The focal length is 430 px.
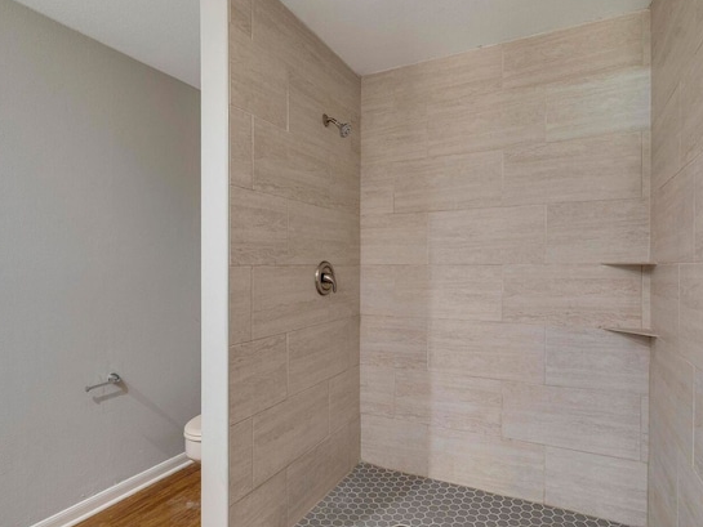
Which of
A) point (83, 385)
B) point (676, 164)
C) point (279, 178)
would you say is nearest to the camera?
point (676, 164)

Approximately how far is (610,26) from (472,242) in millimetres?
1127

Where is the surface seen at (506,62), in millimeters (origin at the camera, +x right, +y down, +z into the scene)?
(766, -993, 2135)

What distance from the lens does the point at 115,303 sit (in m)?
2.33

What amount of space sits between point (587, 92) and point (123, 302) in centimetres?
256

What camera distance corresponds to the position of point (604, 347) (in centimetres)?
192

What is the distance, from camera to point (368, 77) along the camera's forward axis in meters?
2.50

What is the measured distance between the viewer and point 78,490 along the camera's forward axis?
7.00 feet

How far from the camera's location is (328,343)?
2164mm

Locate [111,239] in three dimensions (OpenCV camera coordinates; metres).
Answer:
(-1.28, -0.13, 2.32)

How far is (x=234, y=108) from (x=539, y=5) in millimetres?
1378

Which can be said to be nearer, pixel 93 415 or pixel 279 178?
pixel 279 178

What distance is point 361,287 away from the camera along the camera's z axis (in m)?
2.49

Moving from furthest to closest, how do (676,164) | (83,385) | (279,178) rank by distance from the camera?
(83,385) → (279,178) → (676,164)

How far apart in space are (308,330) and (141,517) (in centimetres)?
129

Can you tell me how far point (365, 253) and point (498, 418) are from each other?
1.11m

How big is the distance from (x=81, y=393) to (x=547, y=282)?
2.35m

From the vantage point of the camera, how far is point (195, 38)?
7.12 ft

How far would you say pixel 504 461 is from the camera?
2113 mm

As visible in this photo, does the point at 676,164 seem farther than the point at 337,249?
No

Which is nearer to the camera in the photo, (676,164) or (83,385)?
(676,164)

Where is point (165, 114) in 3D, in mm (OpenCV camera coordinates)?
(-1118, -900, 2621)

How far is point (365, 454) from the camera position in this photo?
2474 mm
